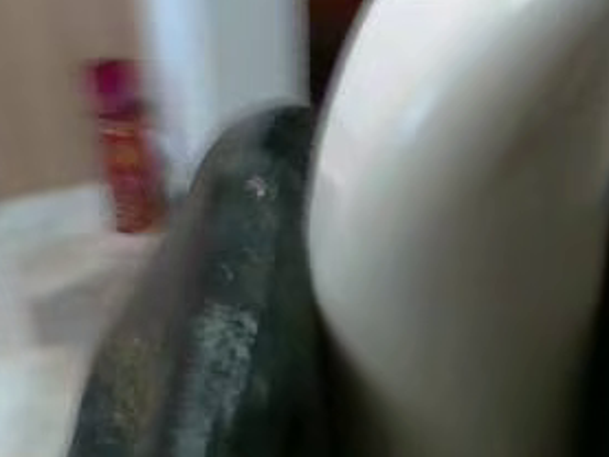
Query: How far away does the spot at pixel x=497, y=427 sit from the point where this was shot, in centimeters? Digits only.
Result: 6.4
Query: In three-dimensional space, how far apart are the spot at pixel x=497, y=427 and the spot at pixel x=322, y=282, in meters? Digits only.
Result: 0.016
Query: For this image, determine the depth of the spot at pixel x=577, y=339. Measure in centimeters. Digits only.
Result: 6.3
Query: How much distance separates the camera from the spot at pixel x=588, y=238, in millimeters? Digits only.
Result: 59
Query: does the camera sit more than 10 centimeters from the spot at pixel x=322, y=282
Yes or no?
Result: No.
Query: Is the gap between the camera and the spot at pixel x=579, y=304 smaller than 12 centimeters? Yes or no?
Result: Yes.
